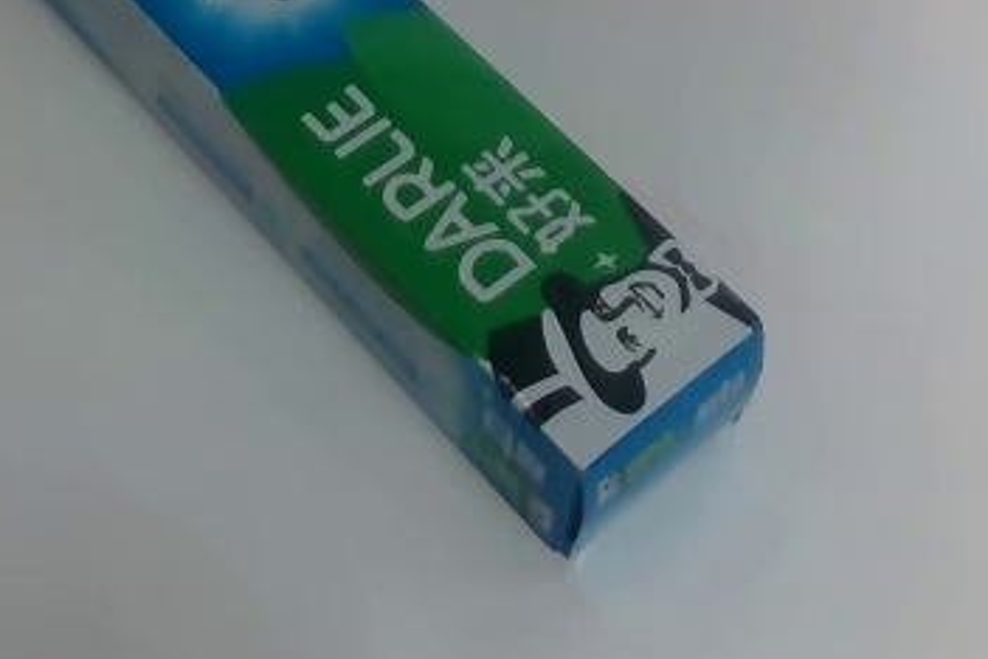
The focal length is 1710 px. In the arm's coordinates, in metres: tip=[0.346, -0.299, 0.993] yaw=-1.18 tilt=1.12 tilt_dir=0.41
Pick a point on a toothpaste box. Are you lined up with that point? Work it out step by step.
Toothpaste box: at (544, 316)
Spot straight below the gripper: below the image
Offset right in the image ≈ 0.022 m
Offset up in the image ≈ 0.158 m
Image right, in the arm's axes = (cos(yaw), sin(yaw)) = (cos(-1.18), sin(-1.18)) = (0.381, -0.925)
Image up, in the arm's axes = (-sin(yaw), cos(yaw)) = (0.925, 0.381)
Move = offset right × image right + offset up × image up = 0.022 × (0.381, -0.925) + 0.158 × (0.925, 0.381) = (0.155, 0.040) m
New position = tip + move = (0.346, -0.299) + (0.155, 0.040) = (0.501, -0.259) m
Length of the move = √(0.155² + 0.040²) = 0.160 m
Lined up (within 0.02 m)? 0.160 ≥ 0.02, so no
